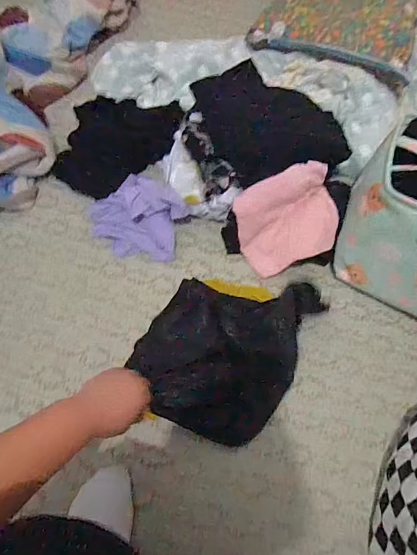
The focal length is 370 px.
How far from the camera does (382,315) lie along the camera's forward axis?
702 mm

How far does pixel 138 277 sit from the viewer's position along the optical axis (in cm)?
71.7

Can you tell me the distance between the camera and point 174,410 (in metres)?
0.603

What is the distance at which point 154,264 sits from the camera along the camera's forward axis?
0.725m

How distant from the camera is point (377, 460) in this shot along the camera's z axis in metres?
0.587

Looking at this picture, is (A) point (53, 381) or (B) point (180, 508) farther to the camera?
(A) point (53, 381)

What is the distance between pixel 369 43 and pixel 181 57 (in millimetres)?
468

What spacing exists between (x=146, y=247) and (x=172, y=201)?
4.22 inches

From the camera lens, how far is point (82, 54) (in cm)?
97.1

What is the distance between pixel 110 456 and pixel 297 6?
114.0 cm

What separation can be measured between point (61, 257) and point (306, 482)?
0.604 metres

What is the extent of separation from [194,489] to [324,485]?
0.665 feet

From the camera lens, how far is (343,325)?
0.689m

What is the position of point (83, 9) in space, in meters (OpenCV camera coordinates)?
(-0.331, -0.713, 0.973)

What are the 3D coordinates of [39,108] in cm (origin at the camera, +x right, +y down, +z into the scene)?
(-40.2, -40.3, 86.9)

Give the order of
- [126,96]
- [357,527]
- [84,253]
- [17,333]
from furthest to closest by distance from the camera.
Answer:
[126,96]
[84,253]
[17,333]
[357,527]

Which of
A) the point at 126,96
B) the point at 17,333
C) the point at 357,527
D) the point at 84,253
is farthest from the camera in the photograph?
the point at 126,96

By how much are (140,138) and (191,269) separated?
0.323 meters

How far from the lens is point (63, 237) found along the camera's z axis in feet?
2.514

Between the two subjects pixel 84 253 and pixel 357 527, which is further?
pixel 84 253

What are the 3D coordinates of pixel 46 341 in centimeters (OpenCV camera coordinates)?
(-29.2, 11.5, 65.7)

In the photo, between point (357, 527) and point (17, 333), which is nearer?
point (357, 527)

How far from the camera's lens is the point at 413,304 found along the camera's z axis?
2.140ft
